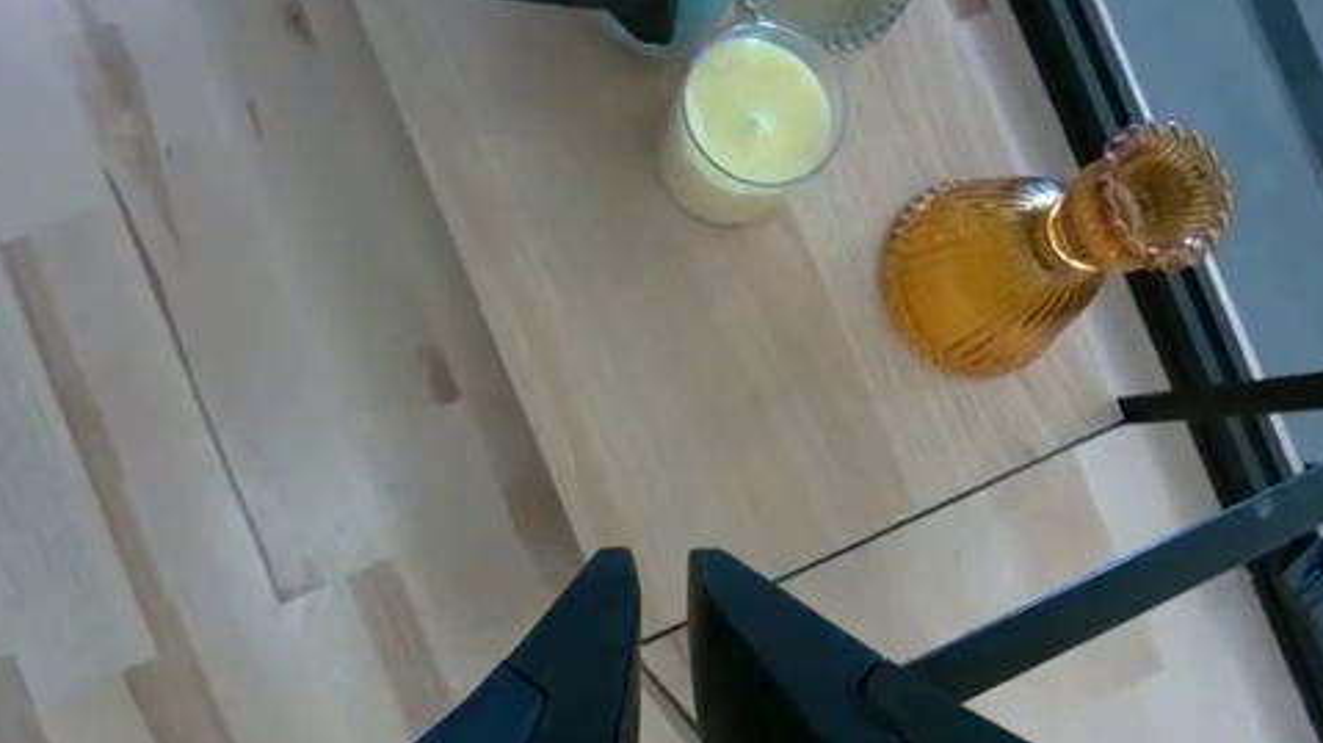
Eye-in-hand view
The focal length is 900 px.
Input: Would you say the yellow candle at (755, 122) is wider than 2 centimetres? Answer yes or no.
Output: yes
